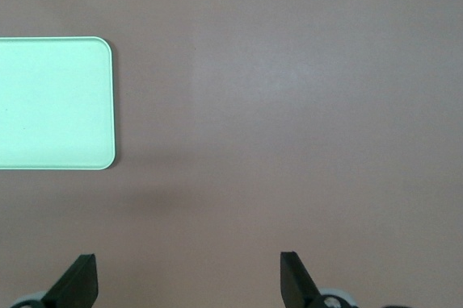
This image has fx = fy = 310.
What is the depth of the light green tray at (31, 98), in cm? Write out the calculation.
Physical size ~ 26.6 cm
Edge pixels: (32, 38), (32, 168)
Size in pixels = 168 - 38 = 130 px
Distance = focal length * physical size / size in pixels = 310 * 26.6 / 130 = 63.4 cm
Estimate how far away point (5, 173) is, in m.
0.655
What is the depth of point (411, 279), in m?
0.660
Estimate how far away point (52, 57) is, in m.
0.624
